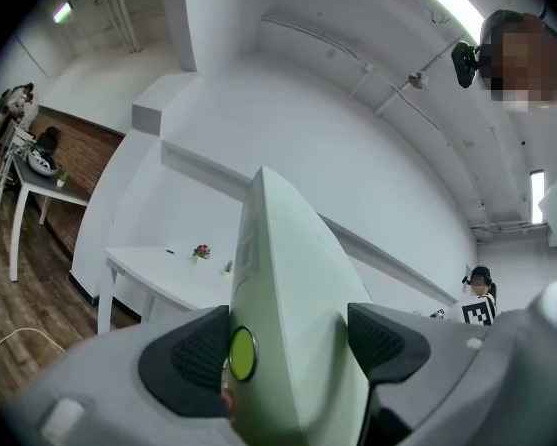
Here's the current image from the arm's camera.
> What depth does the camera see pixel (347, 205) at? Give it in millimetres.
Measured from the camera, pixel (347, 205) is 1233 millimetres away.
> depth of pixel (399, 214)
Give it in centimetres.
The camera sees pixel (399, 214) at a depth of 136.1 centimetres.
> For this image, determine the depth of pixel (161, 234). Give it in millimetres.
Pixel (161, 234) is at a depth of 1087 millimetres.
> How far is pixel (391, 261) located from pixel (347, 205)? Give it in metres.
The vector from pixel (391, 261) to pixel (347, 205) has a length of 0.936 metres.
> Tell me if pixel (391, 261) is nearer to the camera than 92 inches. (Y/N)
Y.
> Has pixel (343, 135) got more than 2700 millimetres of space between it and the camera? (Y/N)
N.
